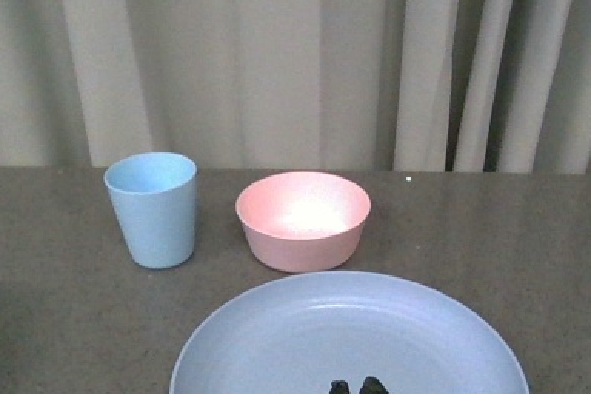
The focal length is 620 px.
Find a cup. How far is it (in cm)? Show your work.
Location: (170, 228)
Edges: (150, 153), (150, 268)
Apparent span = 268 − 153 = 115 px
Real span ≈ 10.4 cm
Depth = focal length × real span / apparent span = 620 × 10.4 / 115 = 56.1 cm
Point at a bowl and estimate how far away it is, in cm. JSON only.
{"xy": [302, 219], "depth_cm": 60.5}
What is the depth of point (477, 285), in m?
0.534
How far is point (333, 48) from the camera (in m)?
0.634
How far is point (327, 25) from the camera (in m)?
0.616
